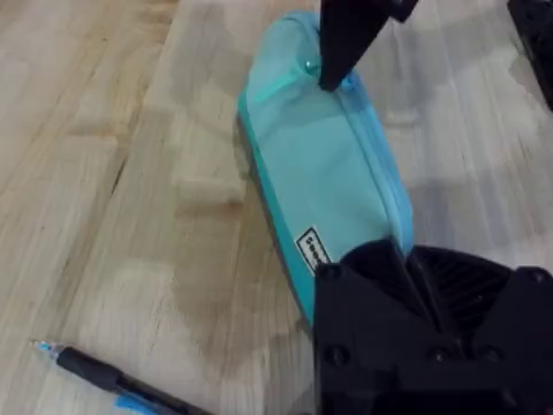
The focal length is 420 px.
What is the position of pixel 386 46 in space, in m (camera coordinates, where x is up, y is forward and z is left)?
(0.163, 0.421, -0.112)

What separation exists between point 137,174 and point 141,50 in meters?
0.14

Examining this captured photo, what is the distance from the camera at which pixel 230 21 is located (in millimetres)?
416

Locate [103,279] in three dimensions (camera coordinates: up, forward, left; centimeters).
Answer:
(-4.5, 27.1, 10.8)

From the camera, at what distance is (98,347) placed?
250 mm

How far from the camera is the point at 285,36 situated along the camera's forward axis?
26.0 cm

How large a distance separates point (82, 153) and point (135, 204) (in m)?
0.06

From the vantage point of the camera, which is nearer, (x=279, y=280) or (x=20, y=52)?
(x=279, y=280)

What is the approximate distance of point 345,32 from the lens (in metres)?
0.19

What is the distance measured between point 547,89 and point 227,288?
373mm

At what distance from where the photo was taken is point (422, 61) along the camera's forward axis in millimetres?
413

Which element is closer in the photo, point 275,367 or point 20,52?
point 275,367

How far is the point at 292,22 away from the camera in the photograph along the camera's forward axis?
25.8 cm

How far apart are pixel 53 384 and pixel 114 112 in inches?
7.90

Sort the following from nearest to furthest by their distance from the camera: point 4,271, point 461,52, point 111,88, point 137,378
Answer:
point 137,378
point 4,271
point 111,88
point 461,52

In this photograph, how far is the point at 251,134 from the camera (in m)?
0.30

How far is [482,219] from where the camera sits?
0.32 m

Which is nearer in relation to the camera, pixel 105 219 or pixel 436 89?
pixel 105 219

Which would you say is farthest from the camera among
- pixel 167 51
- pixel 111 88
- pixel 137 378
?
pixel 167 51

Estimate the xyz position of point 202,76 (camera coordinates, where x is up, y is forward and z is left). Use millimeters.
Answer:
(114, 373, 64)

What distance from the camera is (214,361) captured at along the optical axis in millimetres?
250

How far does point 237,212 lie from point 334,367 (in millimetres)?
204

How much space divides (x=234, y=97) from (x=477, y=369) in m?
0.31
